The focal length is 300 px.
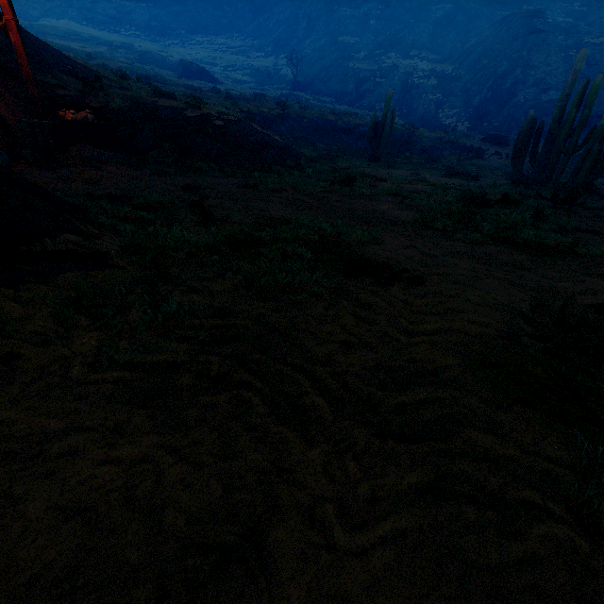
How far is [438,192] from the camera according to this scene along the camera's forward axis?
31.7 feet

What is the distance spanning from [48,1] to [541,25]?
325ft

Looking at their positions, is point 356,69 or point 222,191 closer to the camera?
point 222,191

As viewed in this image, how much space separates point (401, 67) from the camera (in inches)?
1996

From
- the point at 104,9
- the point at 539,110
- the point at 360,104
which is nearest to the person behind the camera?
the point at 539,110

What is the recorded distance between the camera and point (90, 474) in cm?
113

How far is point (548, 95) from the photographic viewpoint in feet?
123

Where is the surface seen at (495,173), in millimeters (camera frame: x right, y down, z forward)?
(14249, -9464, 22188)

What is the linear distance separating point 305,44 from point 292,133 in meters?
61.9

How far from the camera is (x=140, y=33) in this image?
73.6m

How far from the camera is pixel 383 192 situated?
919 centimetres

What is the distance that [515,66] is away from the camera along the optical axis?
41.5 meters

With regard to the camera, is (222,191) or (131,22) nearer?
(222,191)

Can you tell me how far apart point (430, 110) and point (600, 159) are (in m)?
37.7

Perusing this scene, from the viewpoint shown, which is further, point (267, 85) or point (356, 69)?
point (267, 85)

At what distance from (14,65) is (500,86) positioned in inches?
2061

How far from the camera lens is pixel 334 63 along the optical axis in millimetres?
55781

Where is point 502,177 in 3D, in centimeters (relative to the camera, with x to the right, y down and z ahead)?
(1307, -809, 1969)

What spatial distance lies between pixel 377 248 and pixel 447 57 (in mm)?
69262

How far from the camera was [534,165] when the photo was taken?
51.8 feet

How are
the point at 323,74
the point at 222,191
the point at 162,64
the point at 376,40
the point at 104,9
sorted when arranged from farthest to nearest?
the point at 104,9 > the point at 376,40 > the point at 323,74 > the point at 162,64 > the point at 222,191

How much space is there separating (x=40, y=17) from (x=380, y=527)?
106381 mm

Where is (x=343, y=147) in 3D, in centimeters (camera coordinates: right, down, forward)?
(338, -1269, 2484)
